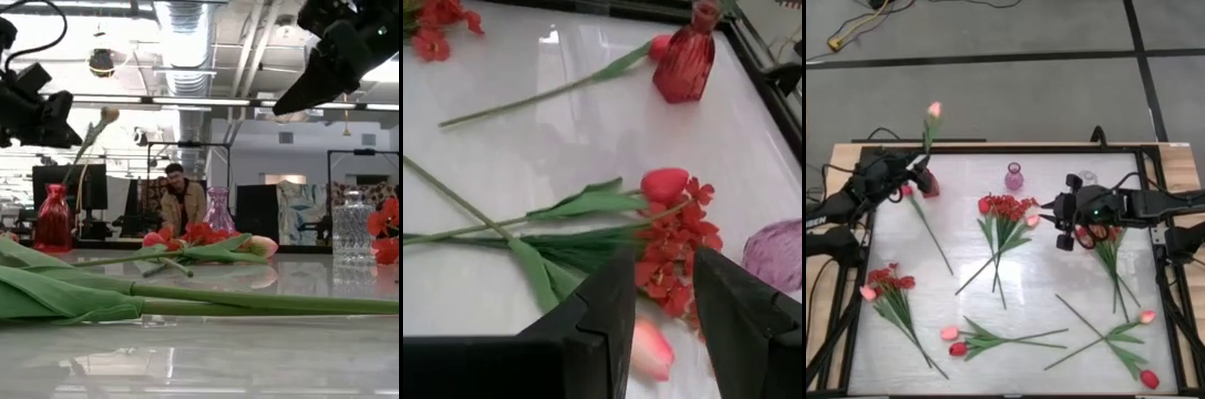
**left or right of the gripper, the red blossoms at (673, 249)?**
Right

